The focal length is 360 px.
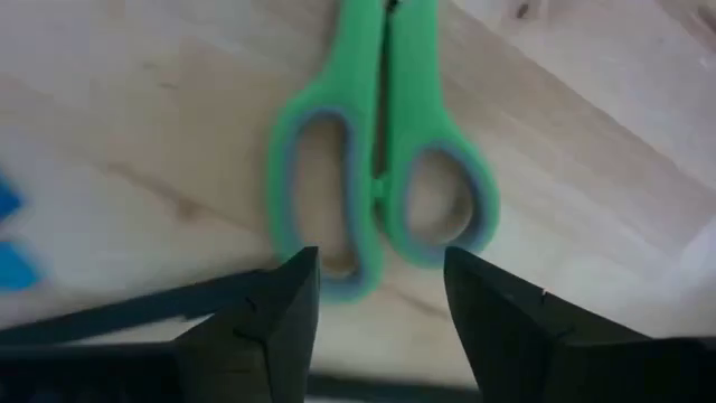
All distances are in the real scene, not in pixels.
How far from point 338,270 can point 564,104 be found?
9.5 centimetres

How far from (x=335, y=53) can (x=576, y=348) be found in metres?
0.087

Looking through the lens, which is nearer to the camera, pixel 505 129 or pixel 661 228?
pixel 505 129

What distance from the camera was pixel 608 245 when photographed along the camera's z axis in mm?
148

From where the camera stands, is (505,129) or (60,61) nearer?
(60,61)

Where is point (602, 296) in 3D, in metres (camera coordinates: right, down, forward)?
(0.108, 0.041, 0.158)

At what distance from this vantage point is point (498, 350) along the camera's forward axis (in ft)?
0.253

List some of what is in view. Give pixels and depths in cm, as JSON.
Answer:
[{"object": "green-handled scissors", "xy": [375, 168], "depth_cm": 11.3}]

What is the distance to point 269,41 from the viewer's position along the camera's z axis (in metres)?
0.101

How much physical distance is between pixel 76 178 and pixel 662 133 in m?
0.197

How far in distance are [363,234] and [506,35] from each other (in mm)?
74

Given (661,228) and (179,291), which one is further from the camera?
(661,228)

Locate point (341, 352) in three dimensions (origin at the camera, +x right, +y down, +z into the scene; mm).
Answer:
(-6, 61, 148)

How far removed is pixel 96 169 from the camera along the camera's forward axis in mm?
108

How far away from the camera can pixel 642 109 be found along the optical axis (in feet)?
0.408

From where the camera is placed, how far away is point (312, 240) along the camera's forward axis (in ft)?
0.416

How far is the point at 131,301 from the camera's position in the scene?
0.409ft

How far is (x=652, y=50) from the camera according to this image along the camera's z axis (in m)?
0.116
